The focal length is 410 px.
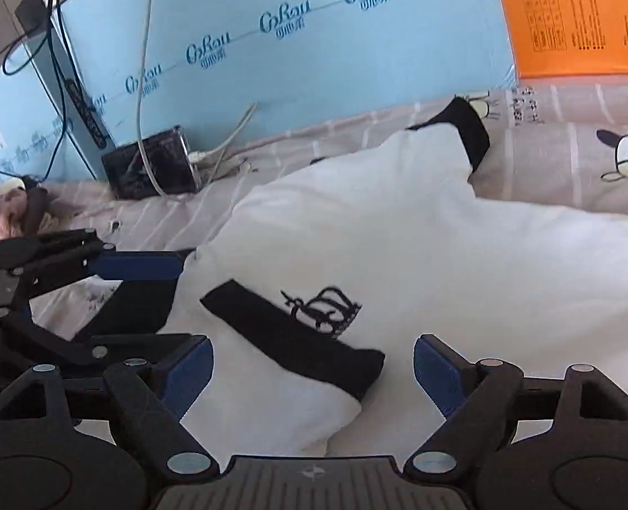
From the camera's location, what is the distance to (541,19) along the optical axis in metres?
0.352

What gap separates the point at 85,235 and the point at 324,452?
0.660 ft

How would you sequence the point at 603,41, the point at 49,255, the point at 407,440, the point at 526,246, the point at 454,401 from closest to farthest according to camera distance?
the point at 454,401 < the point at 407,440 < the point at 526,246 < the point at 49,255 < the point at 603,41

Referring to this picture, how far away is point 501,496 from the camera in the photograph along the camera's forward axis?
4.8cm

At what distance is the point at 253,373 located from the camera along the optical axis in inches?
7.75

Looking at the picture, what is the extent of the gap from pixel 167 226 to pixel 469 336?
1.015 ft

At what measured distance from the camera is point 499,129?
26.9 cm

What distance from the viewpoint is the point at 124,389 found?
80mm

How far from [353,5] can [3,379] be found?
0.397 m

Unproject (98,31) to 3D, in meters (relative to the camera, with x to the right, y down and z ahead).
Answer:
(-0.244, -0.251, 0.377)

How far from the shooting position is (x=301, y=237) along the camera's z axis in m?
0.264

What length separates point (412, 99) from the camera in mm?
400

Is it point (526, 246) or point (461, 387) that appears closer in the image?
point (461, 387)

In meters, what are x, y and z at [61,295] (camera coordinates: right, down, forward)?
(-0.250, 0.042, 0.360)

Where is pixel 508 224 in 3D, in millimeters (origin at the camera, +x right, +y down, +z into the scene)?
(102, -16, 202)

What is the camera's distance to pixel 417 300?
7.78 inches

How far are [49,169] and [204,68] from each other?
324 mm

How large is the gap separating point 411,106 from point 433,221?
0.695 ft

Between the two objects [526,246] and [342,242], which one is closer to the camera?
[526,246]

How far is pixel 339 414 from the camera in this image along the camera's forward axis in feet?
0.537

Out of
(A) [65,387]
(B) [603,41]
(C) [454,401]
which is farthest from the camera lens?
(B) [603,41]

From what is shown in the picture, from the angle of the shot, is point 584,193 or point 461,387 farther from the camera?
point 584,193

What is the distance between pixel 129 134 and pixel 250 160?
0.175 meters
